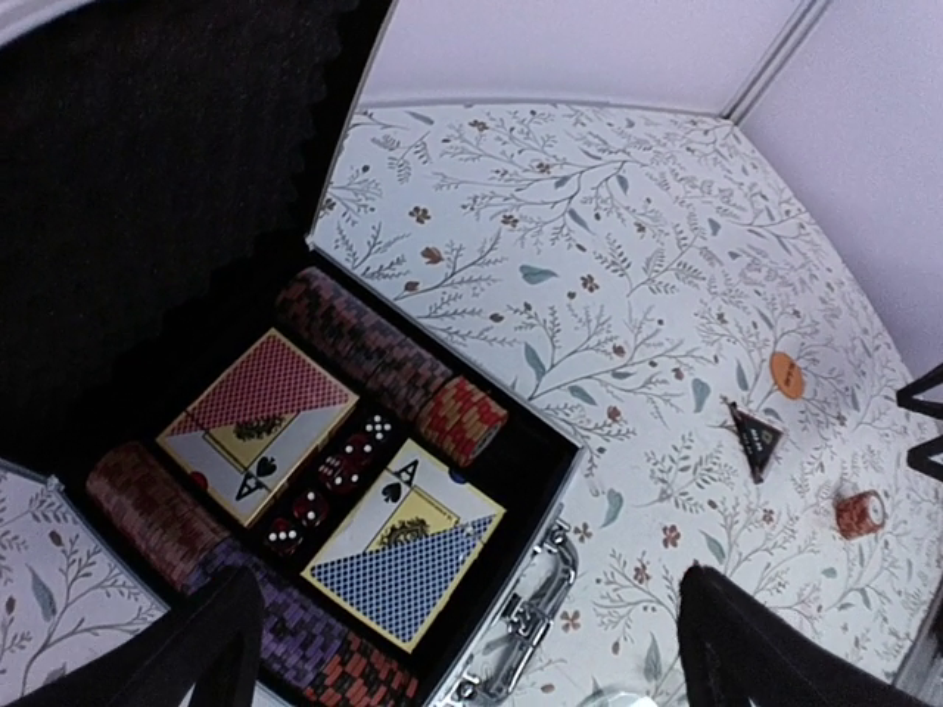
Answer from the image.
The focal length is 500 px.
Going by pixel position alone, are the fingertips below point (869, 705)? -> no
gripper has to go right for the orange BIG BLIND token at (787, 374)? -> yes
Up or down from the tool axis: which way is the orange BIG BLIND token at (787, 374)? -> down
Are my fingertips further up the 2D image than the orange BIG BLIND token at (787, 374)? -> no
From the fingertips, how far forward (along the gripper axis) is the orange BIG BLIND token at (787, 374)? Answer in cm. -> approximately 30.1 centimetres
